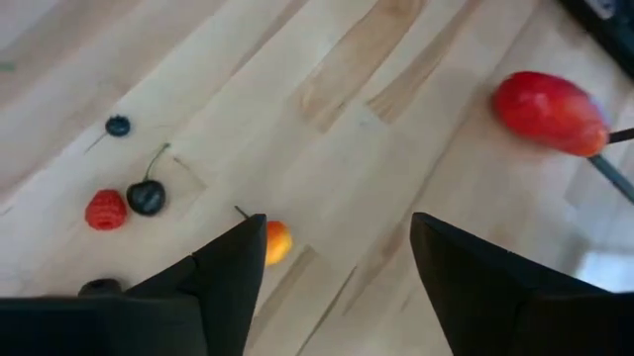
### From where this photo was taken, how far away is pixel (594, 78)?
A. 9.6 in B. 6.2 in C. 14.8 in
C.

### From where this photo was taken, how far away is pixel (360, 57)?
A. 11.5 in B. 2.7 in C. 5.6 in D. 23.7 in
A.

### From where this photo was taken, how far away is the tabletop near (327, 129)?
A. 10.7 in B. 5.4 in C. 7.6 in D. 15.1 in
A.

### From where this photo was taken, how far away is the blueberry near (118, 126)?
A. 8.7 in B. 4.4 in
A.

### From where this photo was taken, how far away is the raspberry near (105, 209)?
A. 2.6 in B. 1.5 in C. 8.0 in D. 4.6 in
C.

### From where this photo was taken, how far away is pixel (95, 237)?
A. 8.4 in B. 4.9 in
A.

